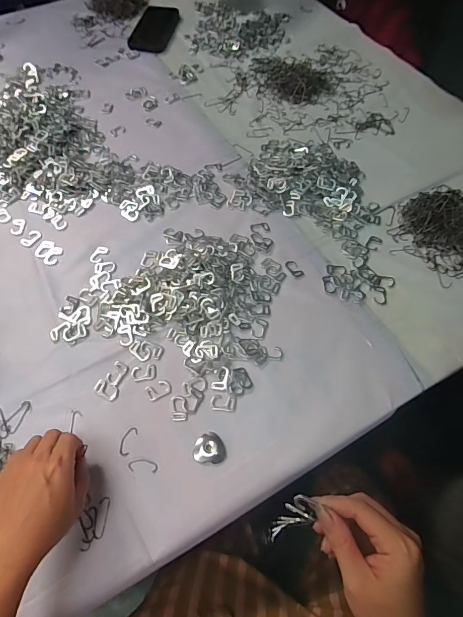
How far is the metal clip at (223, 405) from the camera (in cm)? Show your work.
Opposite edges: (210, 402), (236, 402)
True span parallel to the image plane ~ 3.2 cm
Span in the image = 236 - 210 = 26 px
Focal length ~ 380 px
Depth = focal length * true span / span in the image = 380 * 3.2 / 26 = 46.8 cm
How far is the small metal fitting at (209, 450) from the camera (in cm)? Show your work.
Opposite edges: (192, 451), (226, 451)
True span parallel to the image plane ~ 3.9 cm
Span in the image = 226 - 192 = 34 px
Depth = focal length * true span / span in the image = 380 * 3.9 / 34 = 43.6 cm
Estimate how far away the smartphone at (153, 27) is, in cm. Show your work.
Opposite edges: (165, 6), (141, 51)
True span parallel to the image plane ~ 11.6 cm
Span in the image = sqrt((165 - 141)**2 + (51 - 6)**2) = 51 px
Depth = focal length * true span / span in the image = 380 * 11.6 / 51 = 86.4 cm
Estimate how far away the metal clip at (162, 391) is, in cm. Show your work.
Opposite edges: (148, 396), (170, 385)
True span parallel to the image plane ~ 3.2 cm
Span in the image = sqrt((170 - 148)**2 + (396 - 385)**2) = 25 px
Depth = focal length * true span / span in the image = 380 * 3.2 / 25 = 48.6 cm
